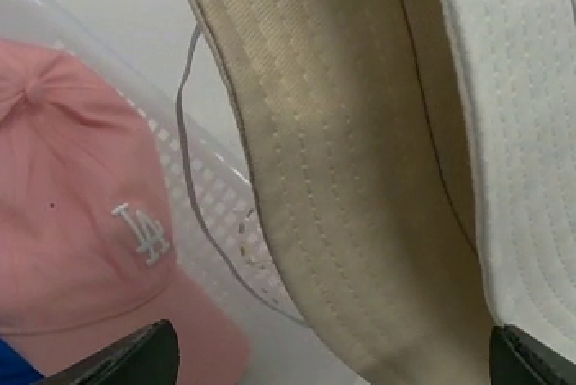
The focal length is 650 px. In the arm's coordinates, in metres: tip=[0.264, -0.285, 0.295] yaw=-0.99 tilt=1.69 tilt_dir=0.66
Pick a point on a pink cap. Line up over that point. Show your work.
Pink cap: pixel (2, 195)
Where the gripper would land: below the picture
Error right in the picture ≈ -0.105 m
Error up in the picture ≈ 0.172 m
Picture right, in the arm's axes = (cos(yaw), sin(yaw)) = (cos(-0.99), sin(-0.99)) = (0.549, -0.836)
Picture up, in the arm's axes = (-sin(yaw), cos(yaw)) = (0.836, 0.549)
Move = error right · picture right + error up · picture up = -0.105 · (0.549, -0.836) + 0.172 · (0.836, 0.549) = (0.086, 0.182) m
Target = tip + move = (0.264, -0.285) + (0.086, 0.182) = (0.350, -0.103) m
Length of the move = √(0.086² + 0.182²) = 0.201 m
Already lined up (within 0.02 m)? 0.201 ≥ 0.02, so no
